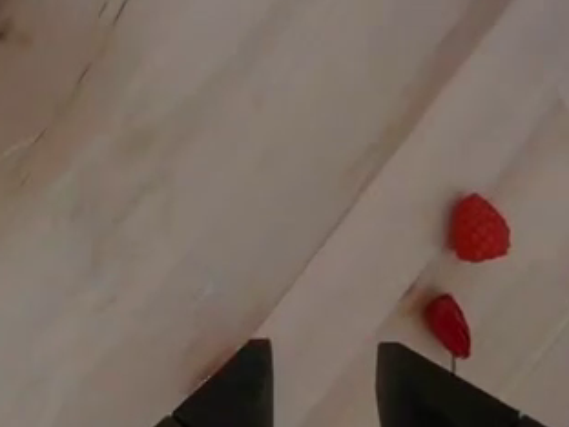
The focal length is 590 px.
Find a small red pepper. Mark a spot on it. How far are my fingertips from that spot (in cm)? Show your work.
Where the fingertips would meet: at (324, 375), depth ~ 11.0 cm
Small red pepper: at (445, 322), depth ~ 25.3 cm
Forward = object depth - fingertip depth = 25.3 - 11.0 = 14.3 cm
Right of the fingertips ~ 6.5 cm
Down from the fingertips ~ 0.2 cm
Straight-line distance = sqrt(forward**2 + right**2 + down**2) = sqrt(14.3**2 + 6.5**2 + 0.2**2) = 15.7 cm
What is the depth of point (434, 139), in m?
0.233
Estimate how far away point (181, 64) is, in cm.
19.0
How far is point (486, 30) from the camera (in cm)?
22.5
